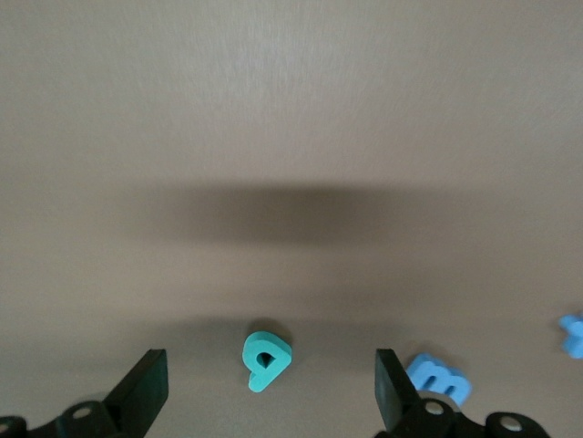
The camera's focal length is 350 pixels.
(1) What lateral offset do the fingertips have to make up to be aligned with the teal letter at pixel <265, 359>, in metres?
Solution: 0.006 m left
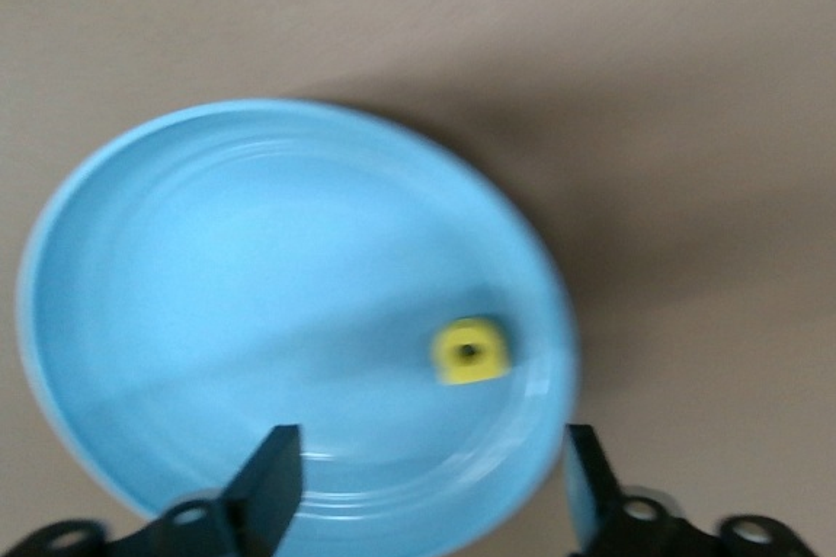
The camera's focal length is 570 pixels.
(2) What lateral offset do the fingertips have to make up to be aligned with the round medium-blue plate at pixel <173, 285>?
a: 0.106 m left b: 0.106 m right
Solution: a
